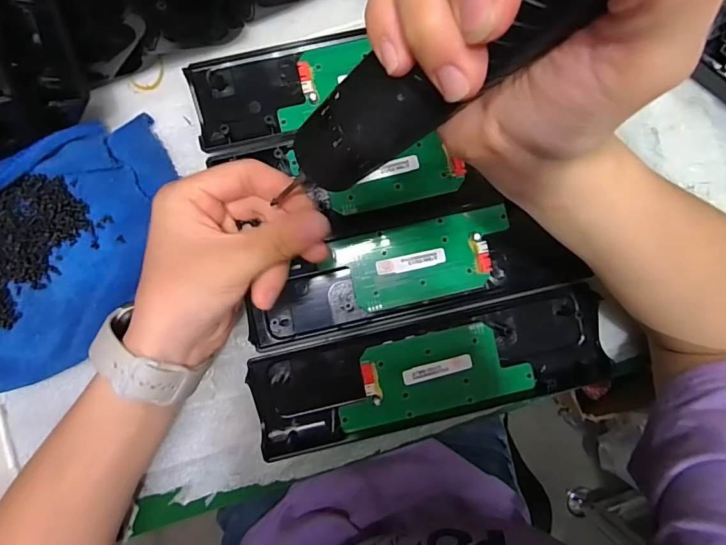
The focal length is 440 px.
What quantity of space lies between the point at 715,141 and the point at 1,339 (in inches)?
20.96

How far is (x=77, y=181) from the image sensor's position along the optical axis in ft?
1.00

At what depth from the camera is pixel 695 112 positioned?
12.95 inches

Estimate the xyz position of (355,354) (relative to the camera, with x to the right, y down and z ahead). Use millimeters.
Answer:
(-6, 58, 310)

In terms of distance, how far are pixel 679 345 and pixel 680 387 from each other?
0.087 feet

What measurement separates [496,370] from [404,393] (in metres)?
0.07

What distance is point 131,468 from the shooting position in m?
0.25

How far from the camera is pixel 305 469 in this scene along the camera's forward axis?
12.42 inches

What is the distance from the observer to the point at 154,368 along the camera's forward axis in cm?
22.1

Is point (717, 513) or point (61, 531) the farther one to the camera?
point (61, 531)

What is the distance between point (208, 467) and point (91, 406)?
10.8 centimetres

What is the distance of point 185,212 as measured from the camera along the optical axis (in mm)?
220

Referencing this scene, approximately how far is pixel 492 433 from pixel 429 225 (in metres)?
0.32

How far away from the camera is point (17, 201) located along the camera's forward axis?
0.988ft

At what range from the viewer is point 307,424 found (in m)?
0.31

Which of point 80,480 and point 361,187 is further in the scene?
point 361,187

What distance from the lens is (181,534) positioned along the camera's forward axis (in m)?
1.09

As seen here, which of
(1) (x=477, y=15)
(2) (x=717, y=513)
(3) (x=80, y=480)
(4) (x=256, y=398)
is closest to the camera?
(1) (x=477, y=15)

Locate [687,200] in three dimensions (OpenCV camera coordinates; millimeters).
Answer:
(157, -35, 212)

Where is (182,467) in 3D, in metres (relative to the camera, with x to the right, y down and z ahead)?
(-0.127, 0.137, 0.309)

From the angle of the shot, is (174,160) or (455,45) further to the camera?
(174,160)

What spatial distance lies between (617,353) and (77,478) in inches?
14.01

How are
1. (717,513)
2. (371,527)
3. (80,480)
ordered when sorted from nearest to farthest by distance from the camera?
1. (717,513)
2. (80,480)
3. (371,527)
